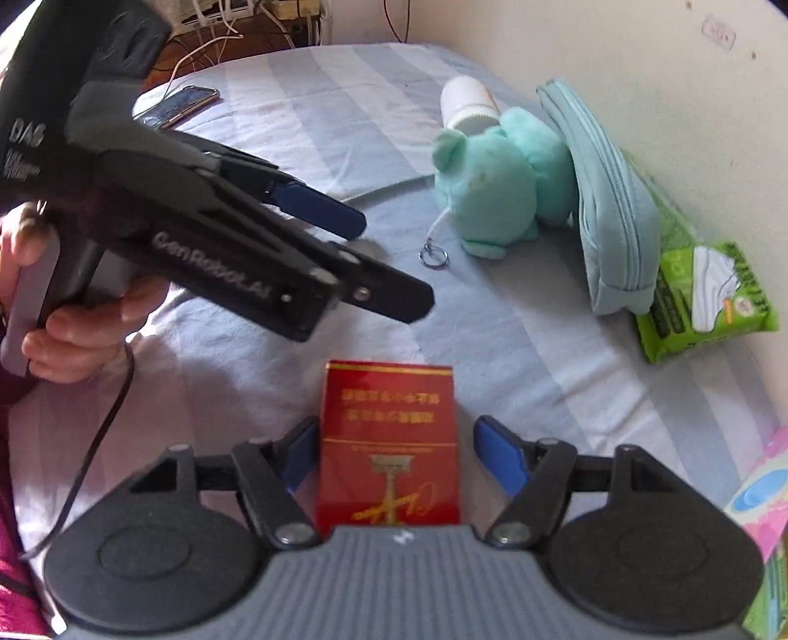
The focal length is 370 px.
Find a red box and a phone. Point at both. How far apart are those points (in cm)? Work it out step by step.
Red box: pixel (389, 443), depth ≈ 11.3 cm
Phone: pixel (178, 104), depth ≈ 26.5 cm
Gap across the image ≈ 35.8 cm
Depth gap = 26.5 - 11.3 = 15.2 cm
Total distance = √(gap across the image² + depth gap²) = √(35.8² + 15.2²) = 38.9 cm
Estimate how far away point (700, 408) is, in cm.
17.7
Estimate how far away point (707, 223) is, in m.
0.262
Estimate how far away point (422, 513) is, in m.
0.104
